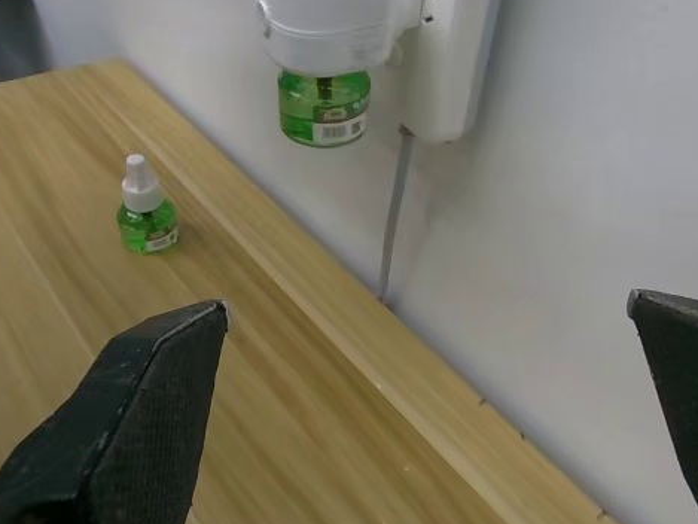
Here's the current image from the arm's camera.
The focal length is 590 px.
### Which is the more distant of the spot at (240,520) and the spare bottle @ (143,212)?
spare bottle @ (143,212)

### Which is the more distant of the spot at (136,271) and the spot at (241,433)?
spot at (136,271)

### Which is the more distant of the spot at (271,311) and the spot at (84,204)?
spot at (84,204)

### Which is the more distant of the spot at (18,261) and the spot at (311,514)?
spot at (18,261)

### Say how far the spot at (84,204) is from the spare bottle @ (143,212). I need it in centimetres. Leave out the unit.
10.4

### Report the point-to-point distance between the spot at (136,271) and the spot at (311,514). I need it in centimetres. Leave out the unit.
24.2

